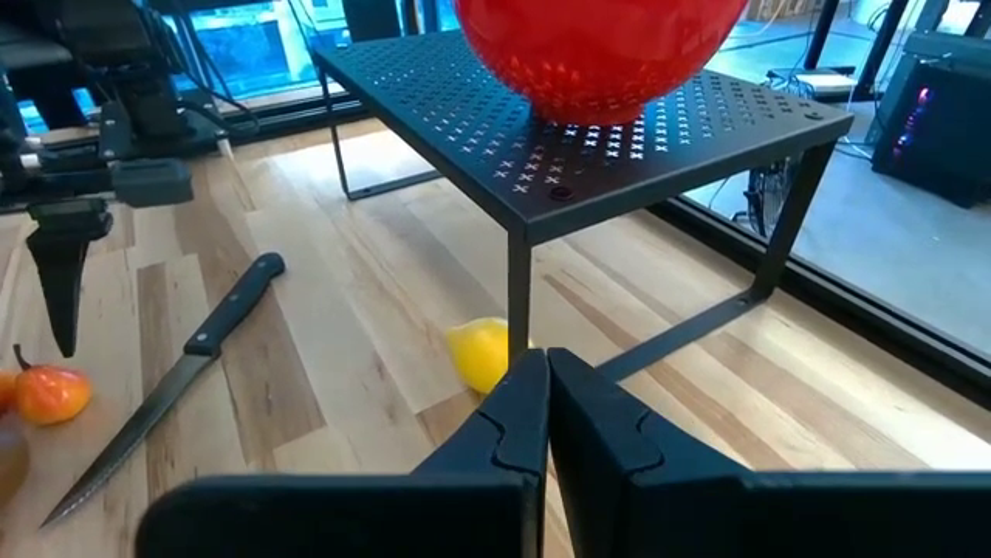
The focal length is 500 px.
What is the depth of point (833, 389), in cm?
29.7
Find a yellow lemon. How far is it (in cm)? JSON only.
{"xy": [480, 338], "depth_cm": 28.6}
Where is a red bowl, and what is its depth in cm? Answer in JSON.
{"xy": [590, 55], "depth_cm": 20.9}
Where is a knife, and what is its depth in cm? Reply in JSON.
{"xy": [202, 349], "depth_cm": 31.5}
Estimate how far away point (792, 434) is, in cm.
27.2
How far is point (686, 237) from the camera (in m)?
0.429
